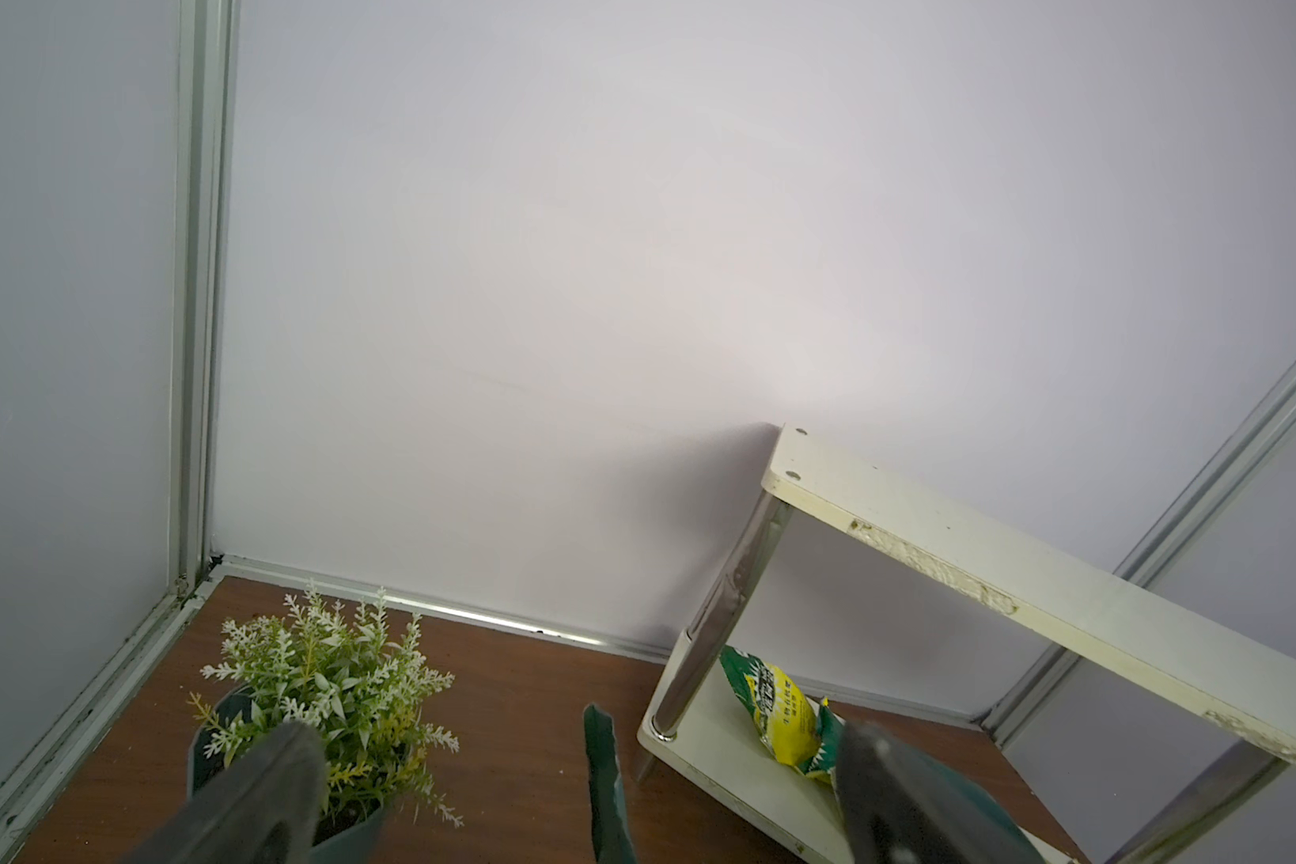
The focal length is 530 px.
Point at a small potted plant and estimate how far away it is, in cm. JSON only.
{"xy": [319, 668], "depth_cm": 33.7}
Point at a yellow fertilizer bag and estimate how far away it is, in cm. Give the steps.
Pixel: (799, 727)
Endpoints: (760, 738), (796, 686)
Apparent size = √((796 - 760)² + (738 - 686)²) = 63 px
True size ≈ 6.2 cm
Depth = focal length · true size / apparent size = 530 · 6.2 / 63 = 52.2 cm
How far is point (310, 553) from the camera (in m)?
0.644
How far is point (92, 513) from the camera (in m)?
0.443
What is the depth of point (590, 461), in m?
0.613
